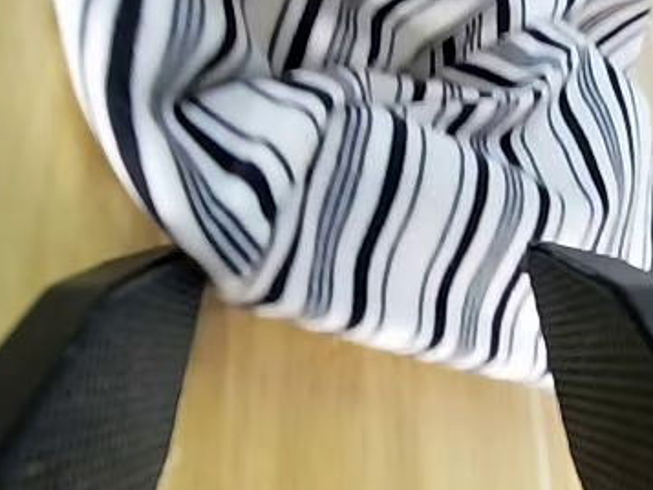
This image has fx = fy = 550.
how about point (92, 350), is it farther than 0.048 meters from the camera yep
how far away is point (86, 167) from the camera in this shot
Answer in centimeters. approx. 10.4 centimeters
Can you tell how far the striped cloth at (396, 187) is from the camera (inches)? approx. 4.4 inches
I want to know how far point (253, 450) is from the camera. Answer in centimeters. approx. 12.2 centimeters
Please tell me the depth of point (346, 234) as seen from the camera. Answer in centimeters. approx. 10.8 centimeters
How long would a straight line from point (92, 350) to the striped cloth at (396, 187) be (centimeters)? approx. 6.7 centimeters
